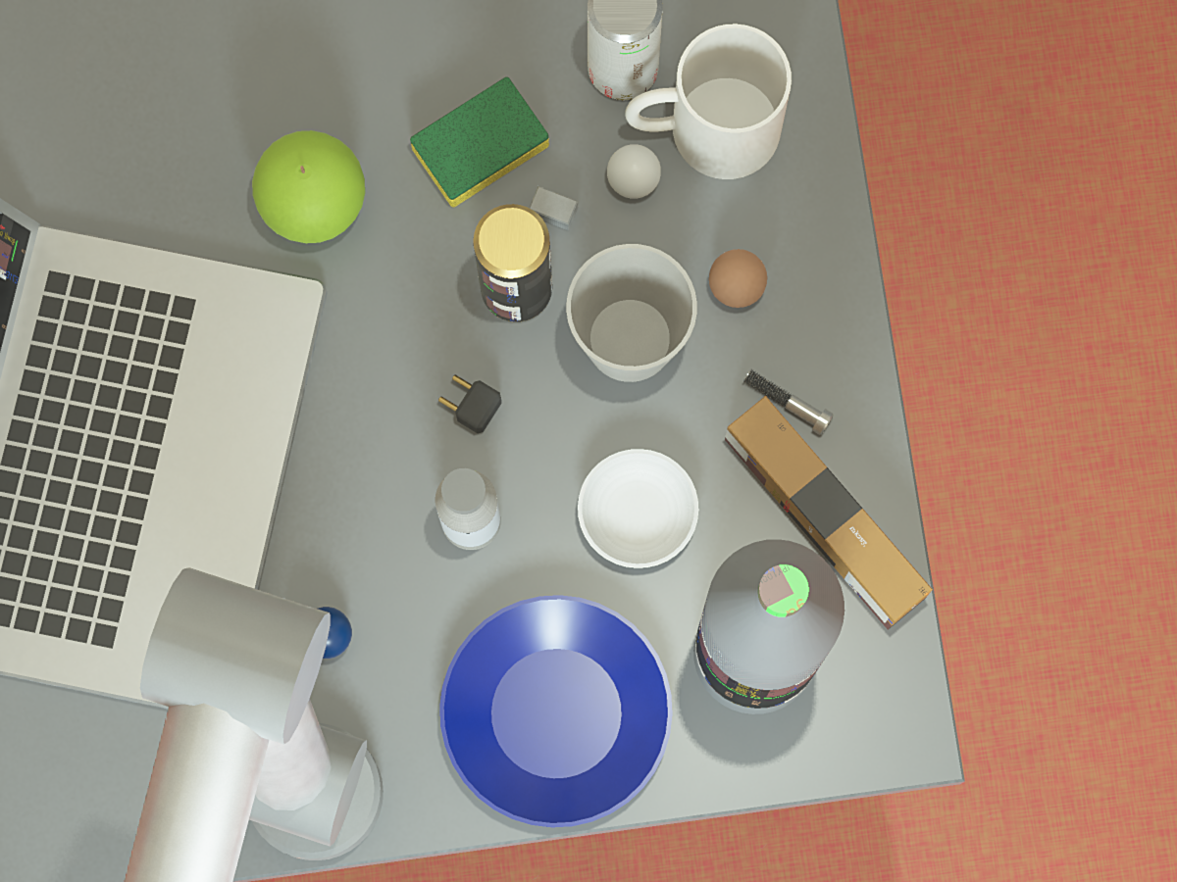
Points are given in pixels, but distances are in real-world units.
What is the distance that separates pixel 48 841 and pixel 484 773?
1.027 feet

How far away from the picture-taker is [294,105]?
6.761 feet

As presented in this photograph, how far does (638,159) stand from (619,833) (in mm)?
848

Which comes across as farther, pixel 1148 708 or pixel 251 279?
pixel 1148 708

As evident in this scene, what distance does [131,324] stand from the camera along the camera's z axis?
2014 millimetres

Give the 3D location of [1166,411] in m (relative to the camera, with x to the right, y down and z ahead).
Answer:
(0.570, -0.029, 2.709)

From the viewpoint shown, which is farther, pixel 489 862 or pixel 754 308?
pixel 489 862

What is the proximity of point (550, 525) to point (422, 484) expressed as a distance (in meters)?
0.098

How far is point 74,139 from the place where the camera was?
2056 mm

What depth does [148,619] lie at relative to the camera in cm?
197.1

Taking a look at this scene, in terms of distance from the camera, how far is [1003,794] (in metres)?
2.634

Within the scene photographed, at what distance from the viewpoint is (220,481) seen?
1991mm

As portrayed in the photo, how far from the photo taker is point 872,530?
6.387 feet

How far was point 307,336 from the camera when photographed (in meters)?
2.013

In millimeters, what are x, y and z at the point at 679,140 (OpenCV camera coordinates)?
(67, -222, 2030)

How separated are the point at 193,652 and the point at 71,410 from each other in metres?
0.638

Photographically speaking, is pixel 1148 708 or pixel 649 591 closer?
pixel 649 591

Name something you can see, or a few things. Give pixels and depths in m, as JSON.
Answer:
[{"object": "can", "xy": [513, 262], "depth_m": 1.897}, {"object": "laptop", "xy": [134, 439], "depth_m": 1.997}]
